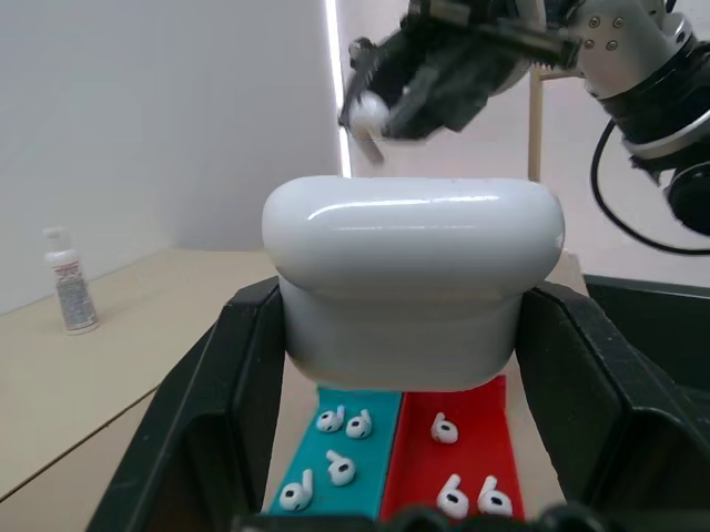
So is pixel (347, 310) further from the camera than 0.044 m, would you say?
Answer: Yep
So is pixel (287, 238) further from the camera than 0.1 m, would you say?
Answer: Nope
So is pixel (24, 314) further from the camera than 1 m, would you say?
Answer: Nope
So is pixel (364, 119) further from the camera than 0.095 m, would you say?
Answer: Yep
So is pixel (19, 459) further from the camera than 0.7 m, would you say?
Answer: Nope
